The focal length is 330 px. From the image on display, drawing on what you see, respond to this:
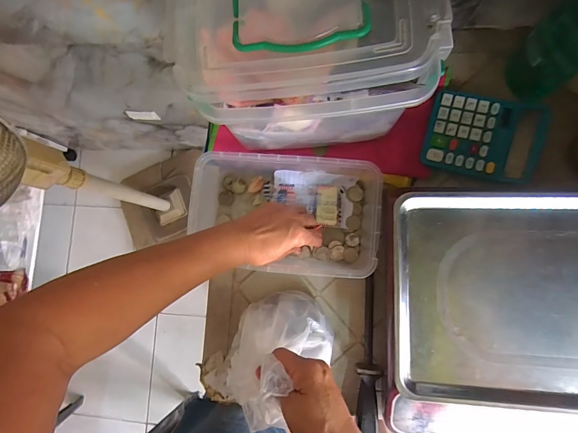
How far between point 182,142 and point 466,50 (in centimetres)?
89.3

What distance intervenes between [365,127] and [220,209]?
253 millimetres

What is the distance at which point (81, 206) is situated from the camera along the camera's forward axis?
1339 mm

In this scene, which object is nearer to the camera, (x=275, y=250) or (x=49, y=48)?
(x=275, y=250)

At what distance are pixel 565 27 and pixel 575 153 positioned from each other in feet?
0.585

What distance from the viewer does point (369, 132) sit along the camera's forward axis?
0.469 m

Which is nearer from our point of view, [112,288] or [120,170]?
[112,288]

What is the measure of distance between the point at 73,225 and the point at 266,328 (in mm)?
1213

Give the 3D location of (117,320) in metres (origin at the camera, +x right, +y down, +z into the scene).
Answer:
(-0.155, 0.094, 0.298)

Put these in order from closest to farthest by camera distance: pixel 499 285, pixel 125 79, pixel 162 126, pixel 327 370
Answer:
pixel 327 370 → pixel 499 285 → pixel 125 79 → pixel 162 126

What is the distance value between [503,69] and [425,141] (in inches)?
6.58

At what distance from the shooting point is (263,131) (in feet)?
1.420

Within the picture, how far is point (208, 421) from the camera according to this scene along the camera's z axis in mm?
509

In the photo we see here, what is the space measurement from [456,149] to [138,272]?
448 millimetres

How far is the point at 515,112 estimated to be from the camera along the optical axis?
0.470 meters

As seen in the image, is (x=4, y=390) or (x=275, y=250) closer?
(x=4, y=390)

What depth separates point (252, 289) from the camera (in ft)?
1.681

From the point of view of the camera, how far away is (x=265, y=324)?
1.444ft

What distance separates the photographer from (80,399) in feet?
3.946

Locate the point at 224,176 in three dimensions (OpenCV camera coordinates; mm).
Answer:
(-103, -64, 529)

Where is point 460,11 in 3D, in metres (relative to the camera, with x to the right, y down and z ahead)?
(0.298, -0.356, 0.572)

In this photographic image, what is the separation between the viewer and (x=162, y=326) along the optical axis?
4.042 ft

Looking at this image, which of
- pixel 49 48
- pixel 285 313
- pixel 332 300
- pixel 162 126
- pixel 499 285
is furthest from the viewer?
pixel 162 126
